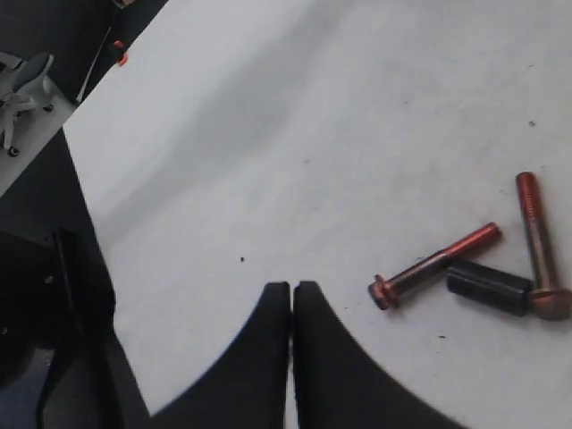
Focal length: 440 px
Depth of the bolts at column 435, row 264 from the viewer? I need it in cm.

Roughly 22.2 cm.

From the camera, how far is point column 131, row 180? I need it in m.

I'd estimate 0.435 m.

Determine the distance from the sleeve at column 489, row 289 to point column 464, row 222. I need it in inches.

I get 1.7 in.

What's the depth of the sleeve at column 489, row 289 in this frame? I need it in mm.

Maybe 198 mm.

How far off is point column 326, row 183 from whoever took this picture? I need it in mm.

Maybe 294 mm.

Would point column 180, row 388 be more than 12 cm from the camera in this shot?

yes

